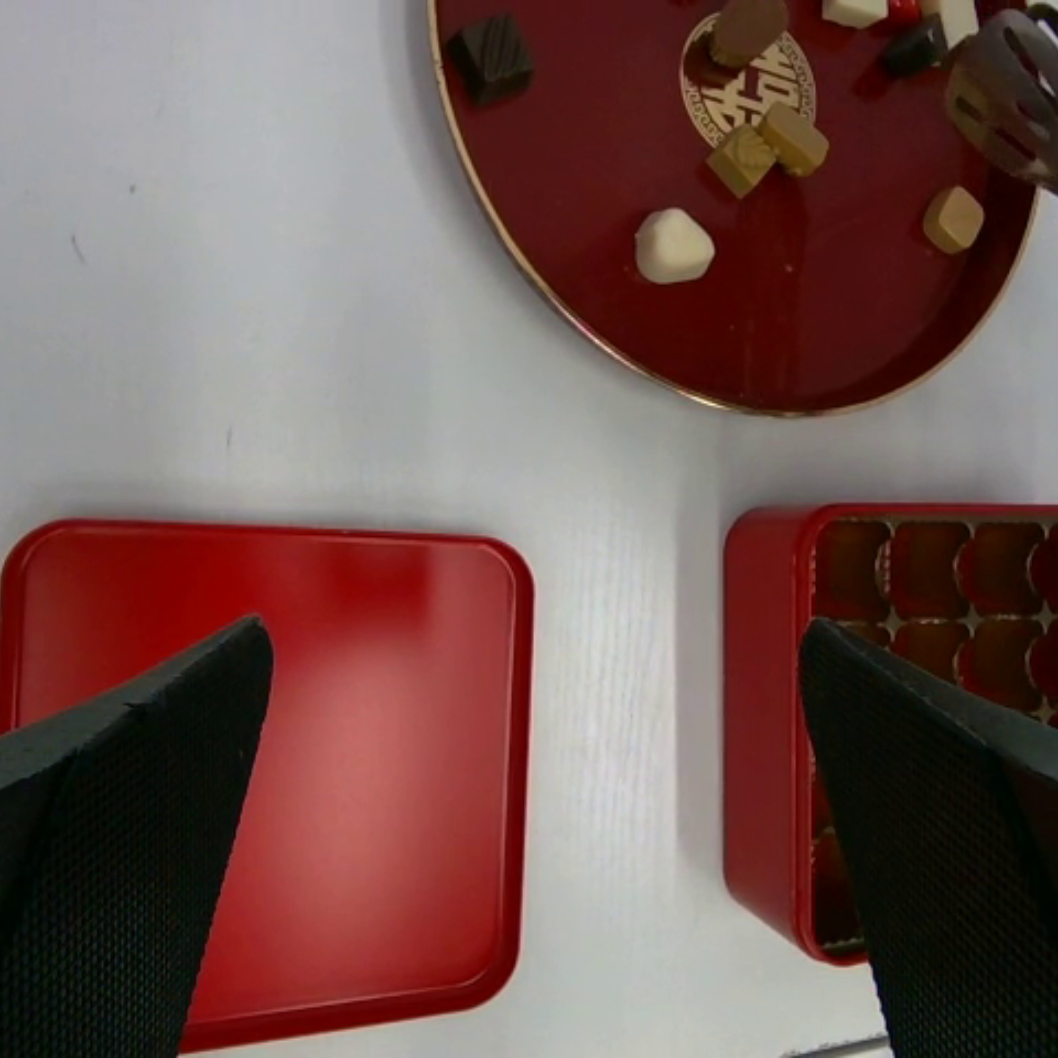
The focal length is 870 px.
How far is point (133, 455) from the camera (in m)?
0.303
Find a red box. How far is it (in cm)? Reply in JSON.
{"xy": [1008, 600], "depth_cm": 38.1}
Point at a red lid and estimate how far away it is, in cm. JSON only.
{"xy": [371, 891], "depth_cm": 33.0}
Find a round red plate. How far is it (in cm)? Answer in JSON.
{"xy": [827, 307], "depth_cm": 39.6}
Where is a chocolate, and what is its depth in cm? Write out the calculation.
Location: (490, 54)
Opposite edges: (461, 75), (525, 44)
Apparent span = √((525 - 461)² + (75 - 44)²) = 71 px
Real span ≈ 2.8 cm
Distance from the camera = focal length · real span / apparent span = 870 · 2.8 / 71 = 34.3 cm
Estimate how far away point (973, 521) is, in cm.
36.8
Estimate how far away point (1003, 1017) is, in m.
0.086
